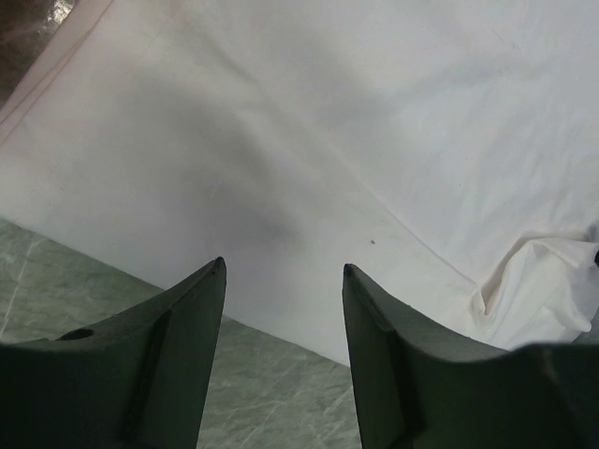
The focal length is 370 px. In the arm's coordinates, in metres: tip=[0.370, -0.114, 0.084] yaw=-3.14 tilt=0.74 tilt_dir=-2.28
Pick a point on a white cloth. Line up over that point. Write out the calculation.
White cloth: pixel (275, 136)
Spot straight below the gripper: (225, 220)
Gap right in the picture ≈ 0.031 m
Gap up in the picture ≈ 0.045 m
Picture right, in the arm's axes = (cos(yaw), sin(yaw)) = (cos(-3.14), sin(-3.14)) = (-1.000, -0.002)
Picture up, in the arm's axes = (-sin(yaw), cos(yaw)) = (0.002, -1.000)
Move = gap right · picture right + gap up · picture up = 0.031 · (-1.000, -0.002) + 0.045 · (0.002, -1.000) = (-0.031, -0.045) m
New position = tip + move = (0.370, -0.114) + (-0.031, -0.045) = (0.339, -0.159) m
Distance to move = √((-0.031)² + (-0.045)²) = 0.055 m
Lined up to begin with (within 0.02 m)? 0.055 ≥ 0.02, so no
